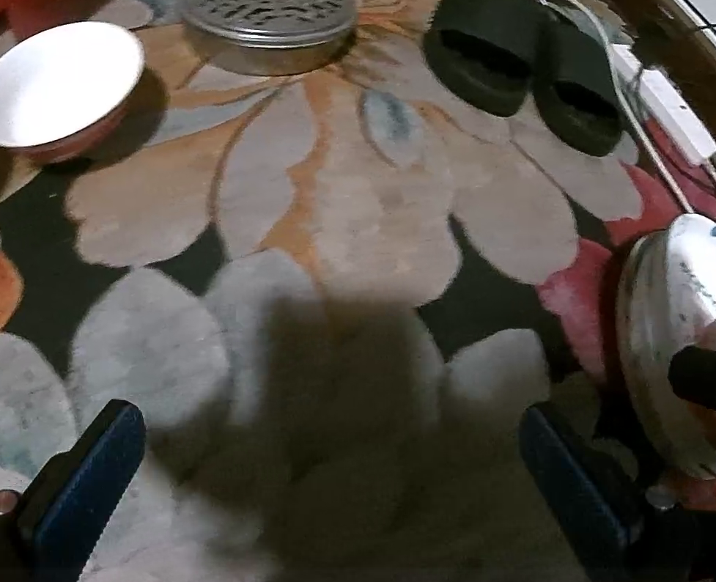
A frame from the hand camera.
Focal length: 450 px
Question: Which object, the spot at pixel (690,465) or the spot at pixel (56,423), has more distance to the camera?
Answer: the spot at pixel (690,465)

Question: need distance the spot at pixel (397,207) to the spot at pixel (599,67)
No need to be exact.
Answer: 27 cm

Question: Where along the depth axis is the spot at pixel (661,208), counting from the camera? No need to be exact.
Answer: 37 cm

